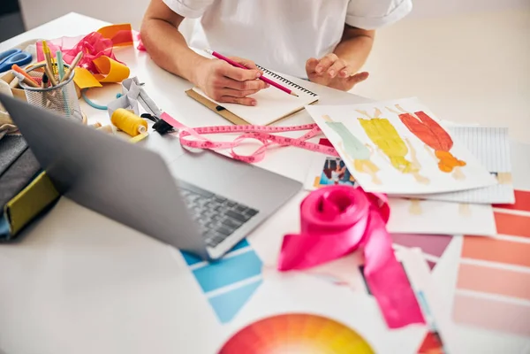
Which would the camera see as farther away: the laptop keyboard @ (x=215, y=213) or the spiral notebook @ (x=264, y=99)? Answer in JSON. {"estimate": "spiral notebook"}
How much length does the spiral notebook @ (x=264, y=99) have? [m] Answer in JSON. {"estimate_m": 0.22}
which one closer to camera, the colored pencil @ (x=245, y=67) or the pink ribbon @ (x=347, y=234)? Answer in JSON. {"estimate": "pink ribbon"}
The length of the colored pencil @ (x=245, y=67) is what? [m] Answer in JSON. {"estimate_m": 0.18}
